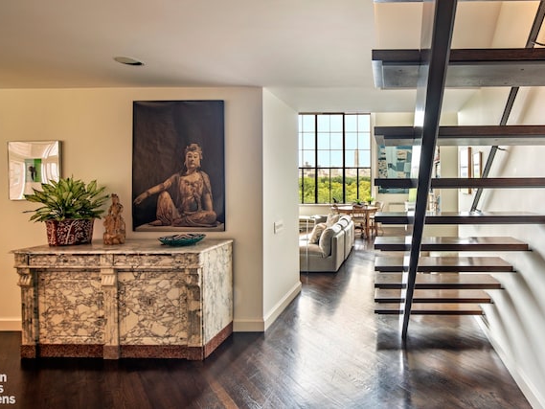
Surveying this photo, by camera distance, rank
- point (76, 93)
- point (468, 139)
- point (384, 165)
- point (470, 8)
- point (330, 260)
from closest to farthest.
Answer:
point (468, 139), point (470, 8), point (76, 93), point (330, 260), point (384, 165)

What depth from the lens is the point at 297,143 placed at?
197 inches

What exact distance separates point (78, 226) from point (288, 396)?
7.79 ft

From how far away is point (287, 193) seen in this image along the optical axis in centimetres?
464

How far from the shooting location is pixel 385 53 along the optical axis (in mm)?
1288

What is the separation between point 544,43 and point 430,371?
2.40m

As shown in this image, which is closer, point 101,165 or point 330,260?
point 101,165

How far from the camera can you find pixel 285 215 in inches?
178

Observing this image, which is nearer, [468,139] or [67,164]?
[468,139]

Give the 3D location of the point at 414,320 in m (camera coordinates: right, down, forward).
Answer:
(1.53, 1.25, 3.97)

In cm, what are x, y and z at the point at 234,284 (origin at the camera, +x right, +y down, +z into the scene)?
(-38, 80, 372)

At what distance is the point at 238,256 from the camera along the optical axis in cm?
373

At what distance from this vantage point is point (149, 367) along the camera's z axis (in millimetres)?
2992

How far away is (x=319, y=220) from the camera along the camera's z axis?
33.5 feet

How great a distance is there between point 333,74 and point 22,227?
137 inches

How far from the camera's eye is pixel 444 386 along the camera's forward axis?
8.63 ft

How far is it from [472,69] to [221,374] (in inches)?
103

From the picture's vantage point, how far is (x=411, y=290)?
2717 mm

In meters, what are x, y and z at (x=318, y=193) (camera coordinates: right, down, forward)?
(1.58, -0.36, 12.69)

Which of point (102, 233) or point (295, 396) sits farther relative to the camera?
point (102, 233)

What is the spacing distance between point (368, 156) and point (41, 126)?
1052cm

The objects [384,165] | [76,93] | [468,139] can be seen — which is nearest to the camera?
[468,139]

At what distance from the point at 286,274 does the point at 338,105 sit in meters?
2.16
